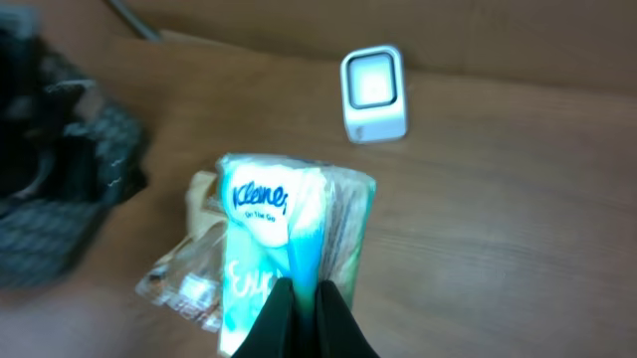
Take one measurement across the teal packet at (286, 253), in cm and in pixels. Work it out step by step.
Physical span ~ 4.6 cm
Edge pixels: (225, 255), (360, 252)
Apparent span = sqrt((360 - 225)**2 + (255 - 252)**2) = 135 px
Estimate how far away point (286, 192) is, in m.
0.095
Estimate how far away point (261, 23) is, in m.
0.619
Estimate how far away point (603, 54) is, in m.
0.397
